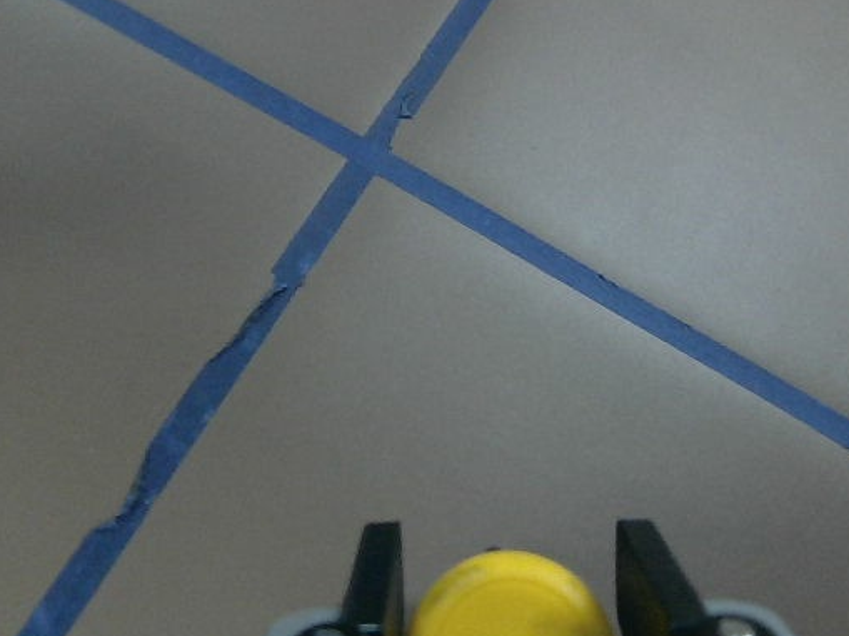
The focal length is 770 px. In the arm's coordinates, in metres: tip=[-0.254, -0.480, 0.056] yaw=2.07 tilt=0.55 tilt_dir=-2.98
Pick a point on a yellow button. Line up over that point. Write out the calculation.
Yellow button: pixel (507, 620)
Going straight down, the gripper lands at: (509, 572)
Error right in the image ≈ -0.006 m
Error up in the image ≈ -0.009 m
Image right, in the arm's axes = (cos(yaw), sin(yaw)) = (cos(2.07), sin(2.07)) = (-0.479, 0.878)
Image up, in the arm's axes = (-sin(yaw), cos(yaw)) = (-0.878, -0.479)
Move = error right · image right + error up · image up = -0.006 · (-0.479, 0.878) + (-0.009) · (-0.878, -0.479) = (0.011, -0.001) m
New position = tip + move = (-0.254, -0.480) + (0.011, -0.001) = (-0.243, -0.481) m
Distance to move = √(0.011² + (-0.001)²) = 0.011 m
Already lined up (within 0.02 m)? 0.011 < 0.02, so yes
